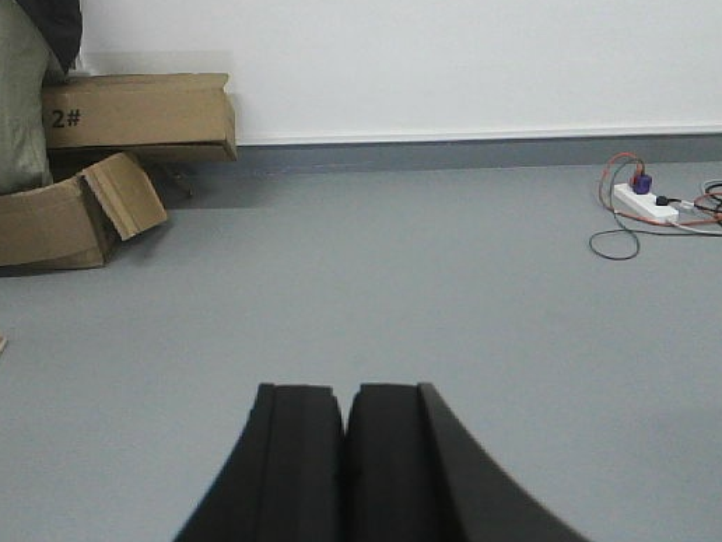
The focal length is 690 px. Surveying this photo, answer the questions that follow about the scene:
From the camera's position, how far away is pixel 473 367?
1514mm

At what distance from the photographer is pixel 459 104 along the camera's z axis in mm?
2237

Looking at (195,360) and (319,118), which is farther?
(319,118)

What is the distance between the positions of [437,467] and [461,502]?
1.2 cm

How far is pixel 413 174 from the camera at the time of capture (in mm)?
2312

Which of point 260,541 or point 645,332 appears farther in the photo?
point 645,332

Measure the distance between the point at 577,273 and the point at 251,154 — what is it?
3.631ft

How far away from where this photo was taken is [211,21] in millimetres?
2045

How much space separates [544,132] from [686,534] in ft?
4.71

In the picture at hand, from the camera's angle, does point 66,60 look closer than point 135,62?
Yes

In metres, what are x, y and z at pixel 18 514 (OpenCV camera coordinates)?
(-0.587, 0.418, 1.203)

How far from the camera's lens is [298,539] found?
8.9cm

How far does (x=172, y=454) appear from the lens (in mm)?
1313

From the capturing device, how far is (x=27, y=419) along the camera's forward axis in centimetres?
139.0

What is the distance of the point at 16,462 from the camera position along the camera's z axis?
4.257 ft

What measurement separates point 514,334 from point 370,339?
0.33 m

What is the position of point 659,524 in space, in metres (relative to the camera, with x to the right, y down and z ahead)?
(0.494, 0.420, 1.188)

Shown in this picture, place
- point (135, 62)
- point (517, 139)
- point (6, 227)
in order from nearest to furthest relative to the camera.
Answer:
point (6, 227), point (135, 62), point (517, 139)

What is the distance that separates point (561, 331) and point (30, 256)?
1.34m

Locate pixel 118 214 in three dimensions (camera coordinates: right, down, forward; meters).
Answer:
(-0.630, -0.146, 1.790)

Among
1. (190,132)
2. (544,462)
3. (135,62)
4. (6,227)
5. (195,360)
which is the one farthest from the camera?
(135,62)

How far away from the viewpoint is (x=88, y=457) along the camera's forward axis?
51.45 inches

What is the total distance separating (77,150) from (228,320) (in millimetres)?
706
